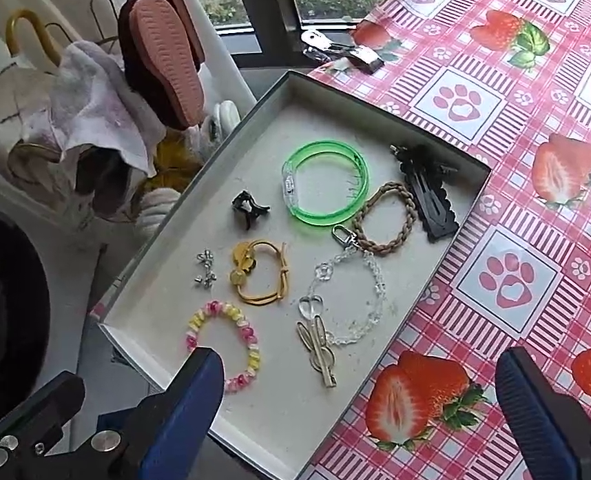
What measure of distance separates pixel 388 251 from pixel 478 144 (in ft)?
0.438

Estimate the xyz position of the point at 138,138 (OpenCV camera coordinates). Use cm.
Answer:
(-23.6, -14.8, 59.0)

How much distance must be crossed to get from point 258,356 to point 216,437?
0.074 m

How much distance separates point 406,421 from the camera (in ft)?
0.968

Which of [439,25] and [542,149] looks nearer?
[542,149]

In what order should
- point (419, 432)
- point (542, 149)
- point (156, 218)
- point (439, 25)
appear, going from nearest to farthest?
point (419, 432)
point (542, 149)
point (439, 25)
point (156, 218)

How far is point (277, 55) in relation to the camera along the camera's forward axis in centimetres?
92.6

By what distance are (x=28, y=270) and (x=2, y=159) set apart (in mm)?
223

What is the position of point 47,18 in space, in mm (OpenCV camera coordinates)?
(-477, -402, 612)

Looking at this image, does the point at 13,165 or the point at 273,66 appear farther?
the point at 273,66

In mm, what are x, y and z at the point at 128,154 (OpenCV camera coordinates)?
(-243, -121, 570)

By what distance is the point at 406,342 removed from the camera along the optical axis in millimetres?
314

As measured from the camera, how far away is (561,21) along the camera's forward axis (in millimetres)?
379

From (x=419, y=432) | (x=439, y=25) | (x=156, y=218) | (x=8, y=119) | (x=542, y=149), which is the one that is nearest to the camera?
(x=419, y=432)

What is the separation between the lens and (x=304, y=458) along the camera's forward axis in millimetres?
299

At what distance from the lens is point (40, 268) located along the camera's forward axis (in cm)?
70.6

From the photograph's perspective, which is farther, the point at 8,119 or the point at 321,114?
the point at 8,119

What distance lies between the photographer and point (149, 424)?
8.8 cm

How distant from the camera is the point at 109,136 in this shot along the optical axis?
0.533m

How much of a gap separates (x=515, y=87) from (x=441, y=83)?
7.6 centimetres

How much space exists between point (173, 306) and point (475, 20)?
43.3 cm

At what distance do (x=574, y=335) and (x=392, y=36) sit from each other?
0.354 m

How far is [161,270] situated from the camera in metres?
0.375
